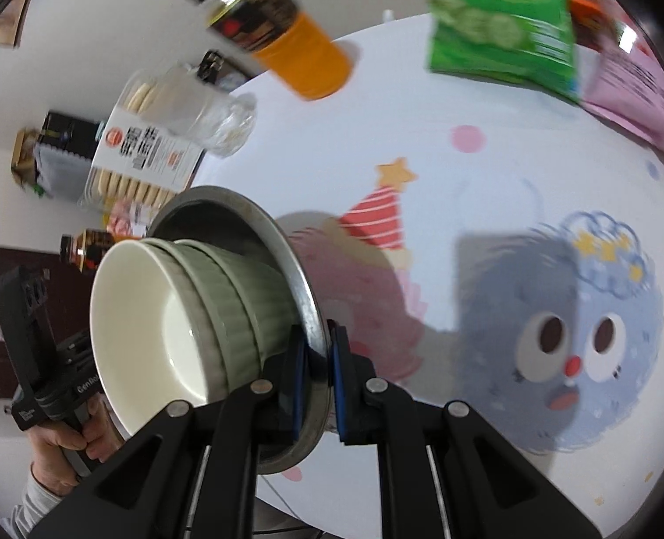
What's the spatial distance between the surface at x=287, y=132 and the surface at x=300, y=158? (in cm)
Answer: 4 cm.
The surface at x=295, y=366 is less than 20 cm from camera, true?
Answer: Yes.
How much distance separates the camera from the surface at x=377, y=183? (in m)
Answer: 0.21 m.
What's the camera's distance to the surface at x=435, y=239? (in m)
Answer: 0.18 m.
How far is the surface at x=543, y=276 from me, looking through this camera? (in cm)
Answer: 14 cm.
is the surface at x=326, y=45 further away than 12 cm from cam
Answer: Yes.
